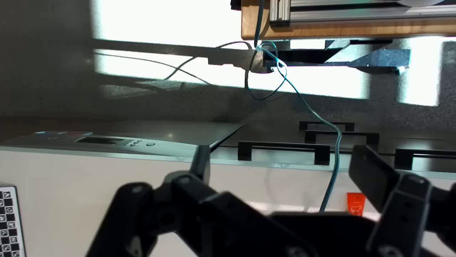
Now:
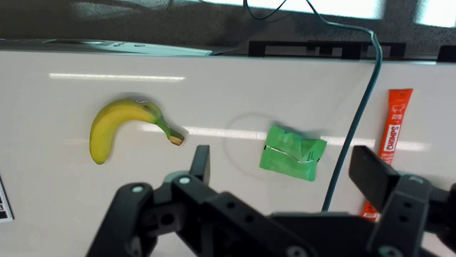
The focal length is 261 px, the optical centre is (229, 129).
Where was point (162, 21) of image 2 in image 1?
[175, 100]
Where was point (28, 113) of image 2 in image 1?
[57, 201]
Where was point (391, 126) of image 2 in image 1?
hidden
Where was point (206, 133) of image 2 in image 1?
hidden
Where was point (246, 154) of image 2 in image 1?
hidden
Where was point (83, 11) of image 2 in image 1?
[108, 92]
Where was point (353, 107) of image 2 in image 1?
[319, 205]
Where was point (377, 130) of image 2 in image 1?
hidden
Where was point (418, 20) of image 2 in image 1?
[401, 100]
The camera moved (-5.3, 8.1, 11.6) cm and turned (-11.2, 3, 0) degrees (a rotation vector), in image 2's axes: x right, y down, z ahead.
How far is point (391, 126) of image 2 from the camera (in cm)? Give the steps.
In image 1: hidden, so can't triangulate
Estimated depth ≈ 41.3 cm
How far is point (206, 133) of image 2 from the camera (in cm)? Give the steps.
In image 1: hidden, so can't triangulate
Estimated depth ≈ 48.1 cm
